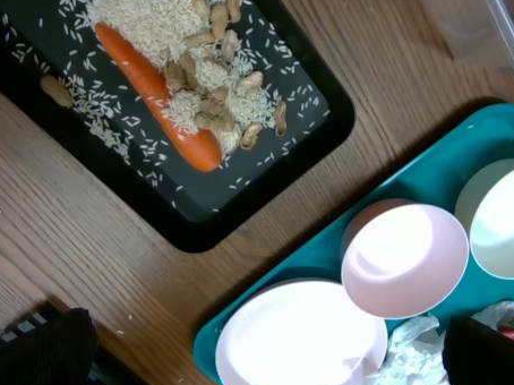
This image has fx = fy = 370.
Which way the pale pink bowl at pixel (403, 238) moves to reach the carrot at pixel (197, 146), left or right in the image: left.
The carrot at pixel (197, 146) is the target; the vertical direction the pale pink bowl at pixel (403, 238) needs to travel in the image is up.
